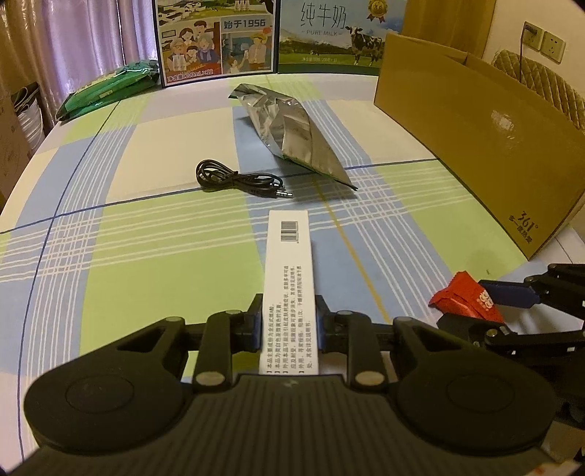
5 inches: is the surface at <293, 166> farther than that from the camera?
yes
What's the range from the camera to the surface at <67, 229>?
about 8 inches
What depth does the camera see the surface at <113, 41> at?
about 34 inches
